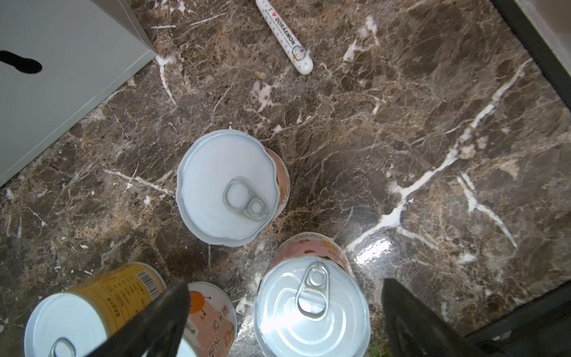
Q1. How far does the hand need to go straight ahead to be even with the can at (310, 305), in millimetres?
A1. 18 millimetres

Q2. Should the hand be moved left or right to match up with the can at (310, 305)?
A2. right

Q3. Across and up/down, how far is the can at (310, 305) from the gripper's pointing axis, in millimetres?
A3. right by 17 millimetres, down by 39 millimetres

